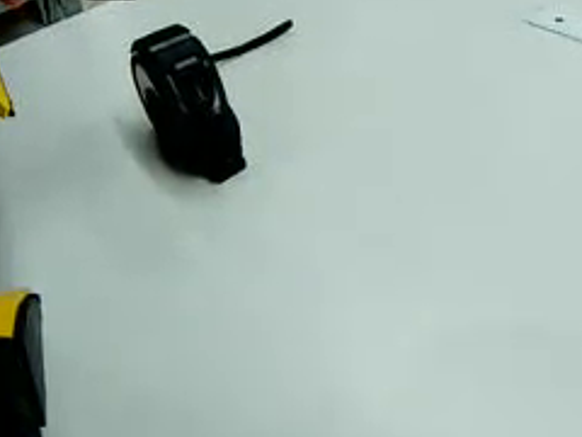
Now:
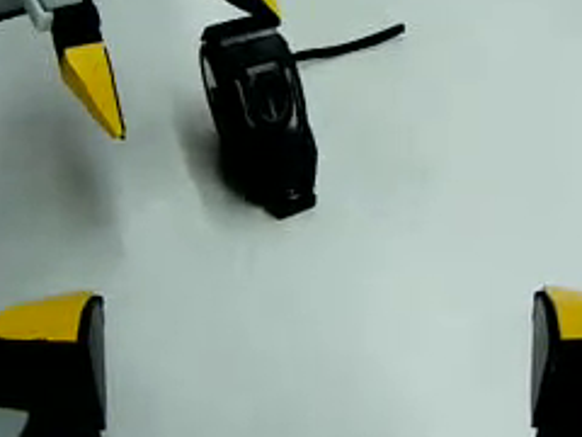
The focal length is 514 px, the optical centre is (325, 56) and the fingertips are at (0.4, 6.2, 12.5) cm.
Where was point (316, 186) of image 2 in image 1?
[244, 152]
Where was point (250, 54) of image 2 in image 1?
[175, 54]
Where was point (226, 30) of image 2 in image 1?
[152, 40]
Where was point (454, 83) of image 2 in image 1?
[342, 61]
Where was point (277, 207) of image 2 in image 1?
[215, 173]
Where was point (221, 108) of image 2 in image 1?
[155, 103]
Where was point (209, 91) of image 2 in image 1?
[143, 91]
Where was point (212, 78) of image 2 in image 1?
[145, 80]
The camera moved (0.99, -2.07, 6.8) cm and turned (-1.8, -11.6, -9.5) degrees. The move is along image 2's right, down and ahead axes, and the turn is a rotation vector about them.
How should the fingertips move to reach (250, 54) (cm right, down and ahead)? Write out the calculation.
Match in image 1: (175, 54)
Lens distortion: too large to triangulate
Depth by eye ≈ 26.2 cm
Right of the camera = (x - centre x) * depth / focal length = (250 - 325) * 26.2 / 514 = -3.8 cm
Down from the camera = (y - centre y) * depth / focal length = (54 - 56) * 26.2 / 514 = -0.1 cm
From the fingertips = (right, down, depth) - fingertips = (-3.8, -0.1, 26.2) - (0.4, 6.2, 12.5) = (-4.2, -6.3, 13.7) cm
Between the fingers? no
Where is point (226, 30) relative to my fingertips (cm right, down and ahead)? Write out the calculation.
Match in image 1: (152, 40)
Lens distortion: too large to triangulate
Depth by eye ≈ 27.7 cm
Right of the camera = (x - centre x) * depth / focal length = (226 - 325) * 27.7 / 514 = -5.3 cm
Down from the camera = (y - centre y) * depth / focal length = (30 - 56) * 27.7 / 514 = -1.4 cm
From the fingertips = (right, down, depth) - fingertips = (-5.3, -1.4, 27.7) - (0.4, 6.2, 12.5) = (-5.7, -7.6, 15.2) cm
Between the fingers? no
